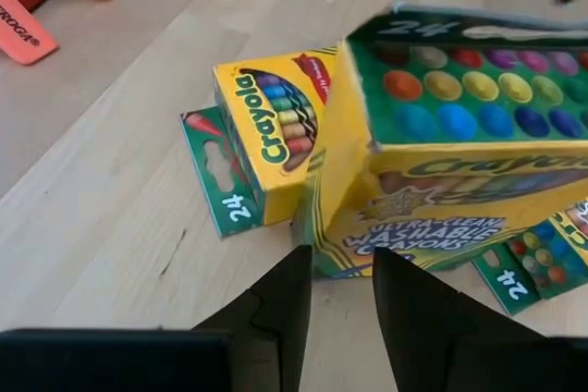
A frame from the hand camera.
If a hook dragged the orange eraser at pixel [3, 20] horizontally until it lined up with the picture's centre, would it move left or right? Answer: right
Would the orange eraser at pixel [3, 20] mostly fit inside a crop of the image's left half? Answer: yes
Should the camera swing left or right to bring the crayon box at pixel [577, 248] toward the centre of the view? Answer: right
